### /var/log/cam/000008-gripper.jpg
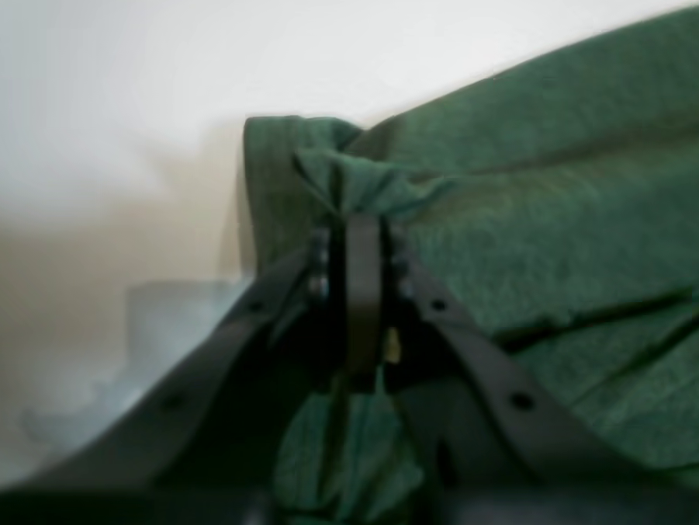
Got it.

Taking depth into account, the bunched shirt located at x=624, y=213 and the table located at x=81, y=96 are 8.7 inches apart.
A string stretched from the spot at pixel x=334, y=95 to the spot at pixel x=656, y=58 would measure 4.9 inches.
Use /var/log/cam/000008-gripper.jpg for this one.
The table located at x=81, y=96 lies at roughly 7.0 inches from the camera.
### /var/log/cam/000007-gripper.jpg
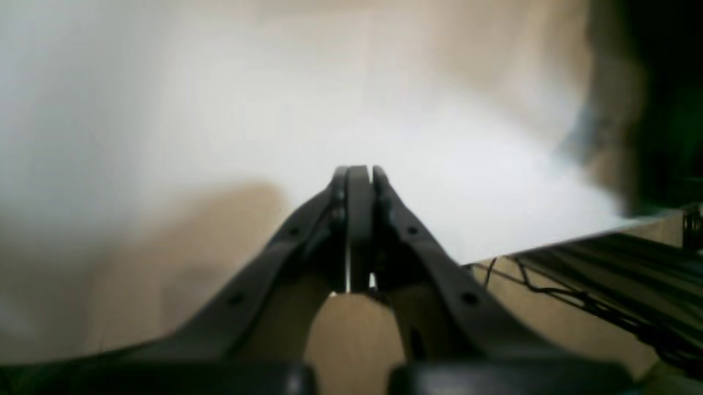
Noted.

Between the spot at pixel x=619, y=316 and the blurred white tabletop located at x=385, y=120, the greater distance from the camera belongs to the spot at pixel x=619, y=316.
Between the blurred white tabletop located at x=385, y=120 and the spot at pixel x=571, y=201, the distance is 4.8 inches.
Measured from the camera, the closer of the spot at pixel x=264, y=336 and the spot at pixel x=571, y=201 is the spot at pixel x=264, y=336.
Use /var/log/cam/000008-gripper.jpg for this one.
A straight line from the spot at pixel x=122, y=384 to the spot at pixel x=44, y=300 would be 2.0 inches long.
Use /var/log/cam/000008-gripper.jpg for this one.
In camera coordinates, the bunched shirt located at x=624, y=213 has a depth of 6.0 inches.
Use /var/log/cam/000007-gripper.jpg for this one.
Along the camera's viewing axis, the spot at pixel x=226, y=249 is 6.0 inches out.
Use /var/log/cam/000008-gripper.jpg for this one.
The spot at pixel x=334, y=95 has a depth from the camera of 6.8 inches.
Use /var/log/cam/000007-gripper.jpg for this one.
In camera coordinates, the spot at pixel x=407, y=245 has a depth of 3.2 inches.
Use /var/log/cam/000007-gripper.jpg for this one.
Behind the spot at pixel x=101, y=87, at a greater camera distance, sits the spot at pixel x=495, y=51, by 0.8 inches.
